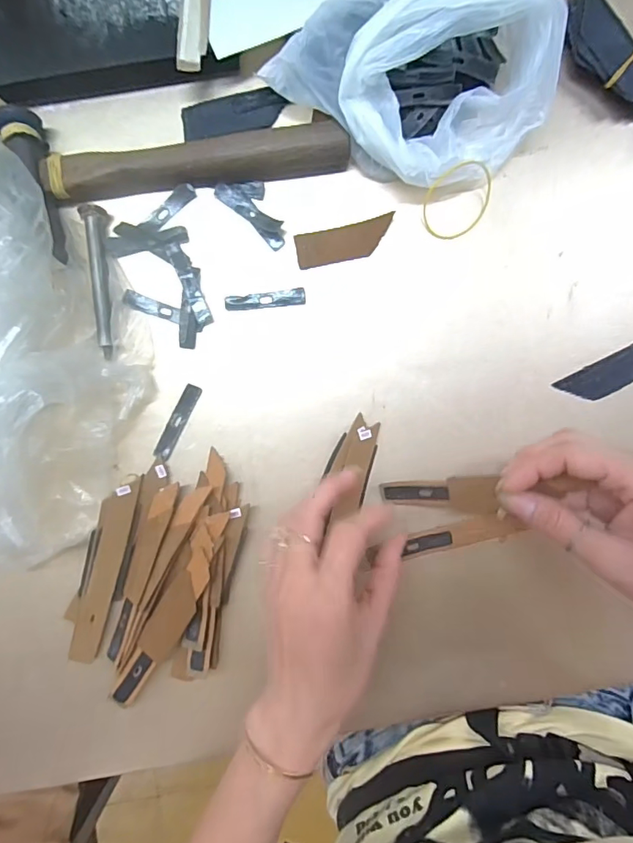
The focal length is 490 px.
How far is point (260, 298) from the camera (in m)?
0.319
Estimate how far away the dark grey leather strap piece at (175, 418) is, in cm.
32.3
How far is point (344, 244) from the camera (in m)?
0.316
